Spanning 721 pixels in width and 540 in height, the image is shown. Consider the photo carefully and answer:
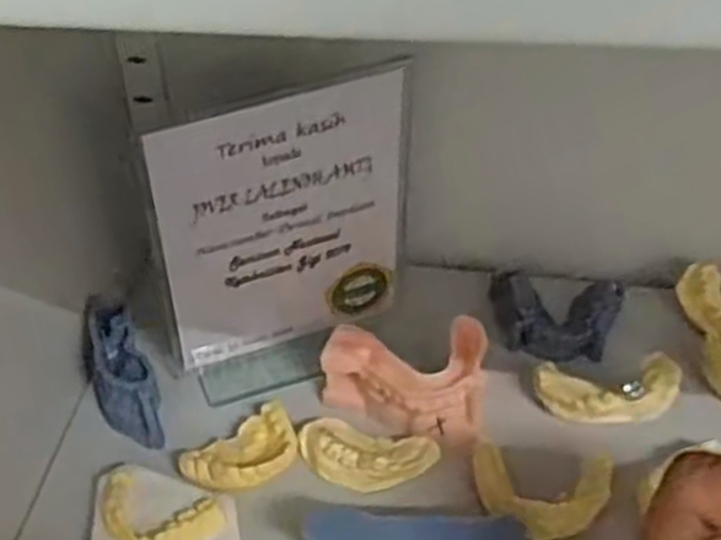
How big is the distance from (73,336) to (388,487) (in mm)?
186

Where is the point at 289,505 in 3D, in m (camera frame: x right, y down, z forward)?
(-0.037, 0.119, 0.463)

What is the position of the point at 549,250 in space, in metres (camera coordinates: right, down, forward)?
(0.170, -0.016, 0.899)

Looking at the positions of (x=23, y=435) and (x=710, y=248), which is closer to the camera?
(x=23, y=435)

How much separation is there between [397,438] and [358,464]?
0.04m

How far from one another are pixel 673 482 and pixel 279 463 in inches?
8.29

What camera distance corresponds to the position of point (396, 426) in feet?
1.66

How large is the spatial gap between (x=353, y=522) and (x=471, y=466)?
0.09 meters

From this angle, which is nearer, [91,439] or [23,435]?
[23,435]

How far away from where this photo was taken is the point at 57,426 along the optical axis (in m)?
0.48

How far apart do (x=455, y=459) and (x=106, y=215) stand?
0.742 feet

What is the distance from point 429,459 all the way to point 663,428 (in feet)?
0.44

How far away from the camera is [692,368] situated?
0.54 m

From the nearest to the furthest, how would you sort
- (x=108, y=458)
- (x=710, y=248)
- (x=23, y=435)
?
(x=23, y=435) < (x=108, y=458) < (x=710, y=248)

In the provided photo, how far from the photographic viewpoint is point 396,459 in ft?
1.54

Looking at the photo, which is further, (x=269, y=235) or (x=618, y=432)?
(x=618, y=432)

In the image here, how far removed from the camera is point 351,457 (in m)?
0.47

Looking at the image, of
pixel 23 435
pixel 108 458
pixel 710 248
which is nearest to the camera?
pixel 23 435

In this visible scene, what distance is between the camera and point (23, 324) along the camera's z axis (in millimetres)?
442

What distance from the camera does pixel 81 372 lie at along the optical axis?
19.58 inches

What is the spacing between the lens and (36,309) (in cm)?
45.2

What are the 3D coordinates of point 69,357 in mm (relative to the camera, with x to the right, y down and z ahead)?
(-159, 48, 487)

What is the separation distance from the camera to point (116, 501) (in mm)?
439
